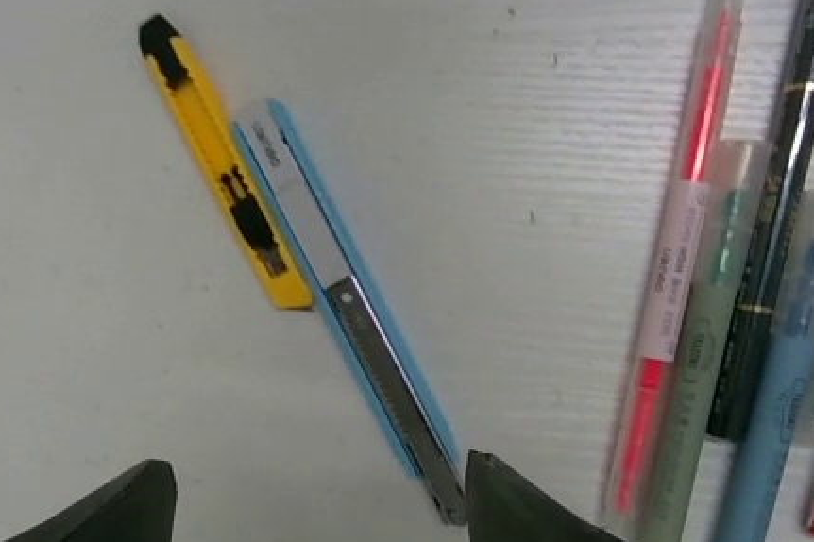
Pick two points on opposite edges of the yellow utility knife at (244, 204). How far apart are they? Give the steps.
Actual span ≈ 10.2 cm
Edge pixels: (151, 17), (296, 307)
Apparent span = √((296 - 151)² + (307 - 17)²) = 324 px
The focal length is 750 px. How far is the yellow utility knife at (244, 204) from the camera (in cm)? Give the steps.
Depth = focal length · actual span / apparent span = 750 · 10.2 / 324 = 23.6 cm
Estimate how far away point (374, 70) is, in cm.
22.4
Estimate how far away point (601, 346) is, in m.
0.214
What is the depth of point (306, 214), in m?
0.227
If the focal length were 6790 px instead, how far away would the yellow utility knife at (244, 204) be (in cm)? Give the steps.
Depth = focal length · actual span / apparent span = 6790 · 10.2 / 324 = 213.8 cm
